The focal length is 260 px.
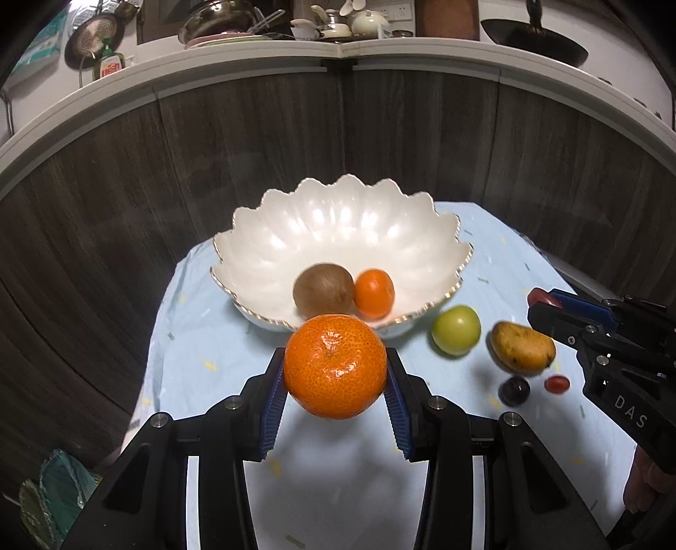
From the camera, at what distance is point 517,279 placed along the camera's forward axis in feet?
0.95

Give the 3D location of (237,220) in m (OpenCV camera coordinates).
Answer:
(-0.123, -0.086, 0.305)

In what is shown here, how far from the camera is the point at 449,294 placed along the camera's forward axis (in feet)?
0.65

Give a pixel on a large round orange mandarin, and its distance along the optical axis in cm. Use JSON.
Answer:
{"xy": [336, 366], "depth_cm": 9.1}

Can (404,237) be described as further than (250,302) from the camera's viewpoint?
Yes

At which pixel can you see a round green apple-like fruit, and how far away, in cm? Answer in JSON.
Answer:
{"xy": [455, 329], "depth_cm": 20.5}

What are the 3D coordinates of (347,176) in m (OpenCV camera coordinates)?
(0.018, -0.168, 0.368)

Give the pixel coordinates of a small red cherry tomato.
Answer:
[557, 383]

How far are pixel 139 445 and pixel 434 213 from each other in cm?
35.0

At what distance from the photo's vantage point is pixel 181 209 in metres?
0.40

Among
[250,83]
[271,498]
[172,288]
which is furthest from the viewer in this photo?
[250,83]

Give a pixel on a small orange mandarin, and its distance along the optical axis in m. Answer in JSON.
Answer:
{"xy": [374, 293], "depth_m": 0.233}

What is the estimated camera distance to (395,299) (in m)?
0.27

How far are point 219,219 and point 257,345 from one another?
1.101 ft

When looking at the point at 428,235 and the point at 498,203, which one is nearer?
the point at 428,235

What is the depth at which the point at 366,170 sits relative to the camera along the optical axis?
63.0 cm

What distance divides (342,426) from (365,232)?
264 millimetres

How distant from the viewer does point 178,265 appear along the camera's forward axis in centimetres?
34.2

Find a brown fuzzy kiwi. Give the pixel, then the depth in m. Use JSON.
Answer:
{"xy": [323, 290], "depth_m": 0.216}

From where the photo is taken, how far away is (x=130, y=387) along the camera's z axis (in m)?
0.43

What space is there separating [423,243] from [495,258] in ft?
0.40

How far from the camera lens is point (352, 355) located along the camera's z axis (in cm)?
9.4
